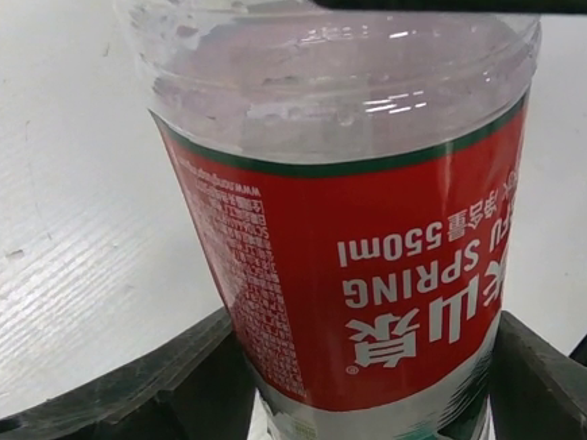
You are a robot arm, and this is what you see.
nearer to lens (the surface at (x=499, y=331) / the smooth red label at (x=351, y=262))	the smooth red label at (x=351, y=262)
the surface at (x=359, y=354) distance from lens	9 cm
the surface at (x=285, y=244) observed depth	8 cm
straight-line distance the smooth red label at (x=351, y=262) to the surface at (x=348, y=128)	2 cm
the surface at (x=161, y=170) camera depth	37 cm
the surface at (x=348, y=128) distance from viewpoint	7 cm
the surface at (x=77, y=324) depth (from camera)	35 cm
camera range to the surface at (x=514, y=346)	11 cm
